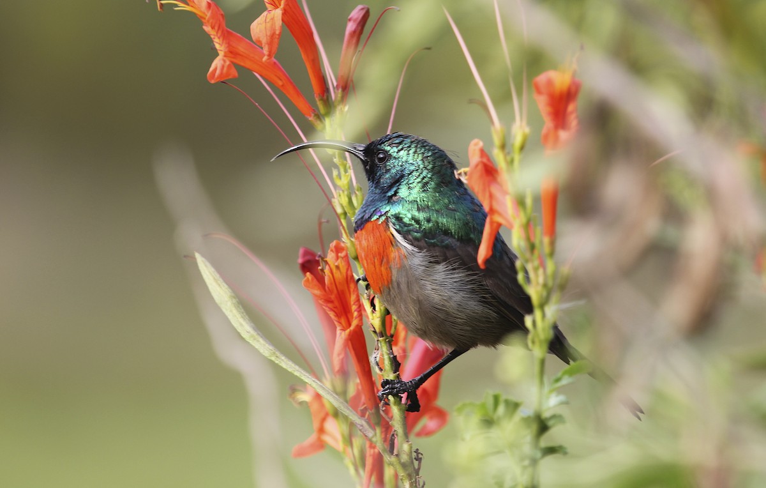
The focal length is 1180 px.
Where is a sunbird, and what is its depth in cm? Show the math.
Location: (436, 255)
Edge pixels: (360, 145), (639, 418)
Apparent size = sqrt((639 - 360)^2 + (418 - 145)^2) = 390 px
Real size: about 10.5 cm
Depth = focal length * real size / apparent size = 1180 * 10.5 / 390 = 31.8 cm
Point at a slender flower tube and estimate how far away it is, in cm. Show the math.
Location: (345, 315)
Edge pixels: (330, 244), (371, 411)
Apparent size = sqrt((371 - 330)^2 + (411 - 244)^2) = 172 px
Real size: about 3.7 cm
Depth = focal length * real size / apparent size = 1180 * 3.7 / 172 = 25.4 cm
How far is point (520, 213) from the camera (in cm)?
21.8
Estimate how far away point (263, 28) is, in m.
0.250
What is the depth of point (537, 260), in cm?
22.0
